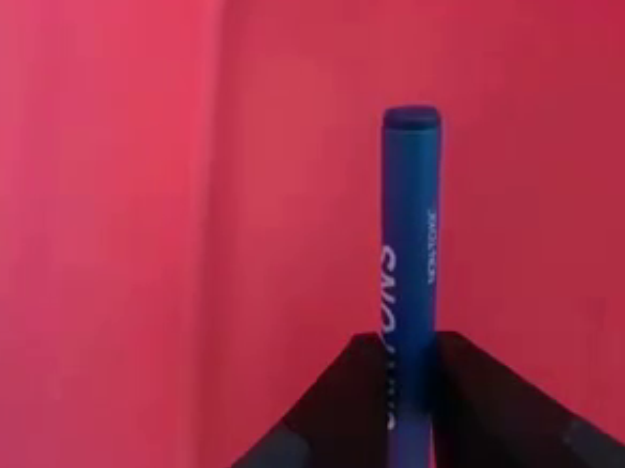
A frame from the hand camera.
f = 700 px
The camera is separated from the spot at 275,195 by 0.127 m.
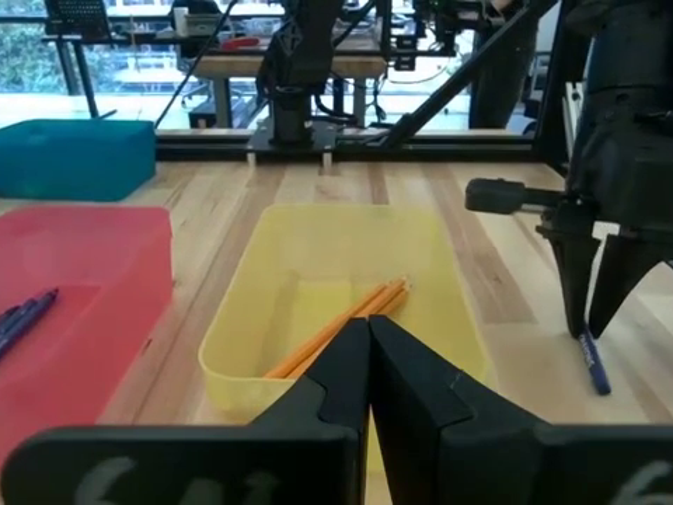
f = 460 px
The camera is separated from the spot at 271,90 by 0.605 m.
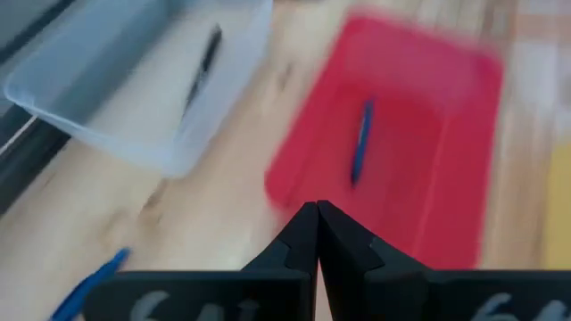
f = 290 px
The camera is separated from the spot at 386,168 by 0.250 m.
